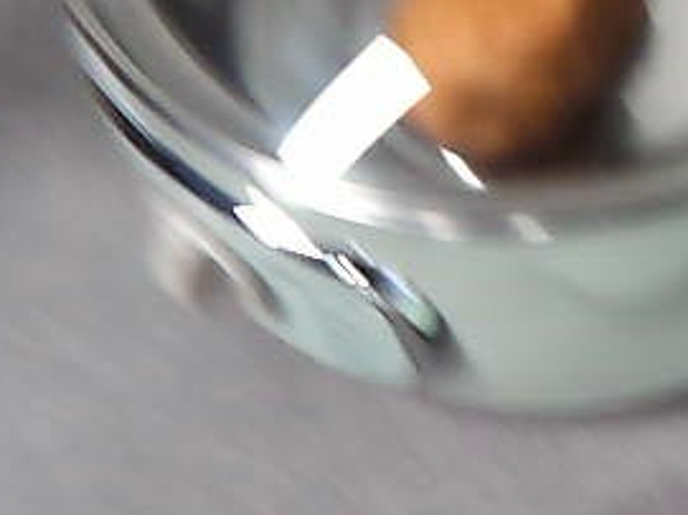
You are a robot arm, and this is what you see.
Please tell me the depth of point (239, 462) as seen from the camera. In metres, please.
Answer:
0.366
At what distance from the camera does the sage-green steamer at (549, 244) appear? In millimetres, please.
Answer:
236
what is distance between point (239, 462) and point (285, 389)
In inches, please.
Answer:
1.1
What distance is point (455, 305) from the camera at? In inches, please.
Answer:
10.4
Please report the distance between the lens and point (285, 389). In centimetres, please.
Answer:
37.3
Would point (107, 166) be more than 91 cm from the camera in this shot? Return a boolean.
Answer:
False
